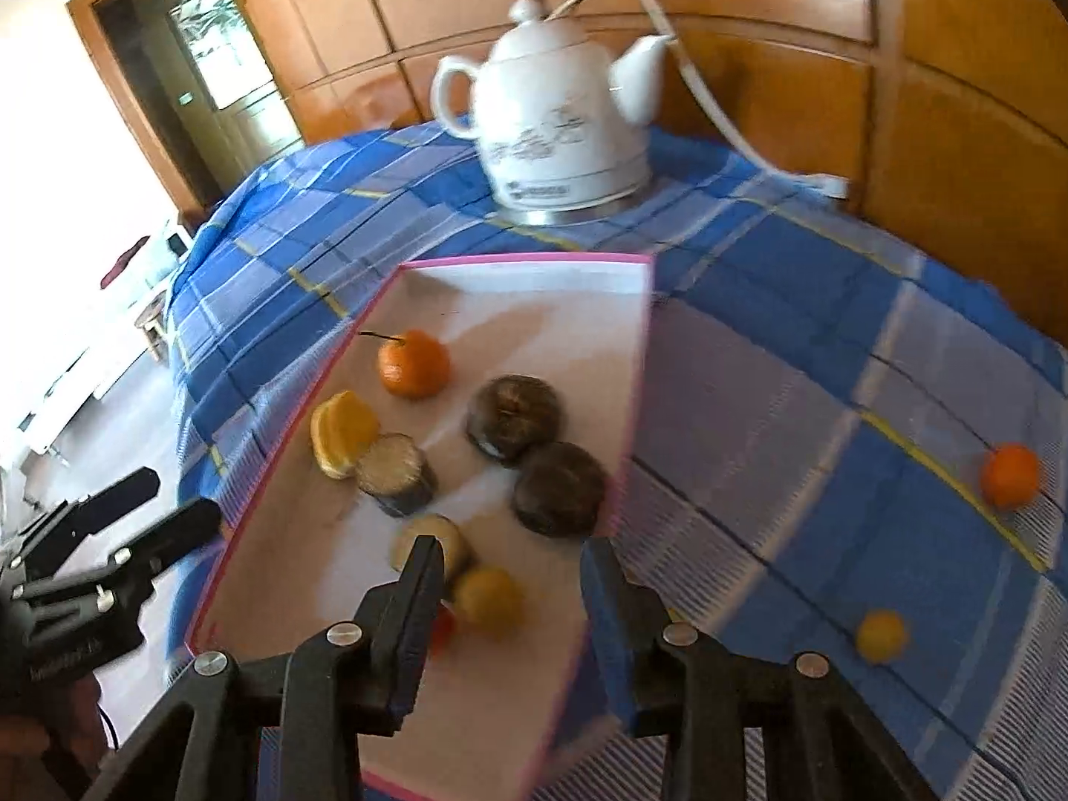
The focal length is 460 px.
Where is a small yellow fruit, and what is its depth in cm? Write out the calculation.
Location: (489, 599)
Edges: (453, 601), (523, 601)
Apparent size = 523 − 453 = 70 px
Actual size ≈ 2.7 cm
Distance = focal length × actual size / apparent size = 460 × 2.7 / 70 = 17.7 cm
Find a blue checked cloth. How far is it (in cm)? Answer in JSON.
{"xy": [832, 384], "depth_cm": 20.7}
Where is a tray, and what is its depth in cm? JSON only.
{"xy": [559, 317], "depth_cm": 27.7}
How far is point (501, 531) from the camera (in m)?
0.205
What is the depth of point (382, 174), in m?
0.564
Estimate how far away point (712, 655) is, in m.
0.068
